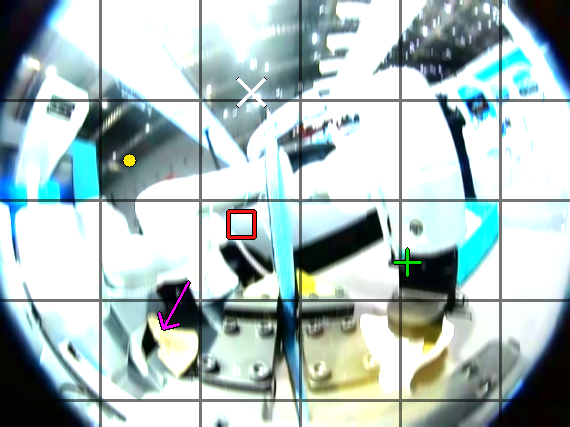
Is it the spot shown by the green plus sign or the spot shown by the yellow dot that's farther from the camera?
spot shown by the yellow dot

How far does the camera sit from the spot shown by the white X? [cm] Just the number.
521

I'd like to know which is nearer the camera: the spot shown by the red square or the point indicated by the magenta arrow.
point indicated by the magenta arrow

